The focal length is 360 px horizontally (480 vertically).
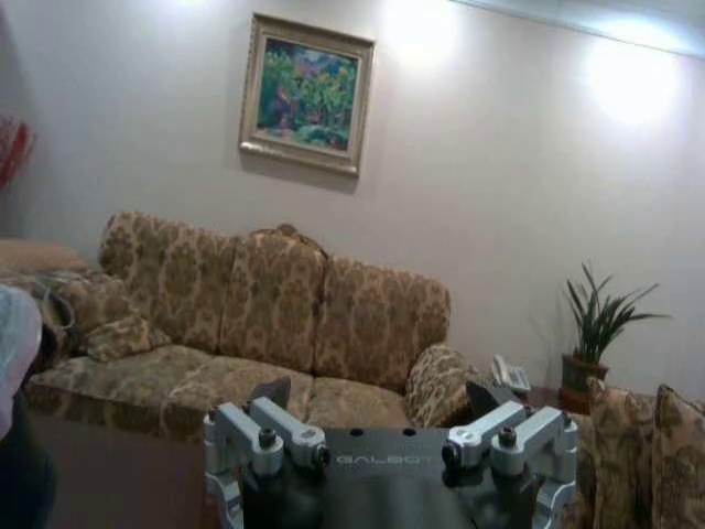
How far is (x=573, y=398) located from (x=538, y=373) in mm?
300

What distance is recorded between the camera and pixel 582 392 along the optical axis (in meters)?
2.163

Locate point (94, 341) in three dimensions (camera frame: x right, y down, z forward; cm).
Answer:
(-118.2, 24.0, 160.4)

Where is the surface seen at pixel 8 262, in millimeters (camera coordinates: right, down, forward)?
(-1797, -28, 1839)

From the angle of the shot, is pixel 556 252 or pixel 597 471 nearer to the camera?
pixel 597 471

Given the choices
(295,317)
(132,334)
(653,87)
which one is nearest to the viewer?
(132,334)

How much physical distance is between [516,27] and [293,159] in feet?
5.260

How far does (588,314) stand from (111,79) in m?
3.242

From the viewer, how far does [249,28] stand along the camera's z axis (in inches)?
90.88

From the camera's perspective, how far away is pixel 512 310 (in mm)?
2439

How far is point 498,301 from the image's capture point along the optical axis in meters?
2.435

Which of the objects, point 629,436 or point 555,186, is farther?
point 555,186

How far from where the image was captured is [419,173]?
7.835 ft

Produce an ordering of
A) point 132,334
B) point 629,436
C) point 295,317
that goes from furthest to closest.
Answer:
point 295,317 > point 132,334 > point 629,436

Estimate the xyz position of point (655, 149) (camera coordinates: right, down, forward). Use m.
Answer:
(2.029, -0.612, 2.398)

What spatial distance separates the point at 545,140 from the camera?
2.385 metres

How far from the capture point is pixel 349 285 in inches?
81.92

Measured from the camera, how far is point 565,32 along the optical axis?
92.40 inches

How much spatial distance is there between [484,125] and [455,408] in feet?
5.055

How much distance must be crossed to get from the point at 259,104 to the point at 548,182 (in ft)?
6.438

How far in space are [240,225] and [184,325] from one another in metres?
0.620

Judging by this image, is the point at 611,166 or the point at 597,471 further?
the point at 611,166

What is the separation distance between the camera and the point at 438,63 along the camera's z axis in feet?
7.704
